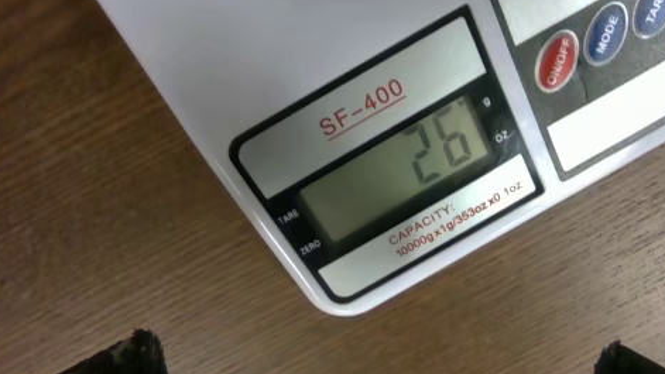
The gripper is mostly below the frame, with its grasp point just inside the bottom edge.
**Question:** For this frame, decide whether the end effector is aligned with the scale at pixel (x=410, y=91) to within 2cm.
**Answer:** no

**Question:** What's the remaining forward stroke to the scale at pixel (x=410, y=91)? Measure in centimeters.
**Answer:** 4.4cm

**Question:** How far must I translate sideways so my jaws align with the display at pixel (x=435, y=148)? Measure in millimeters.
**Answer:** right: 13mm

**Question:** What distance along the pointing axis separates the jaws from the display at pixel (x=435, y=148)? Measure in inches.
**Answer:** 1.7in

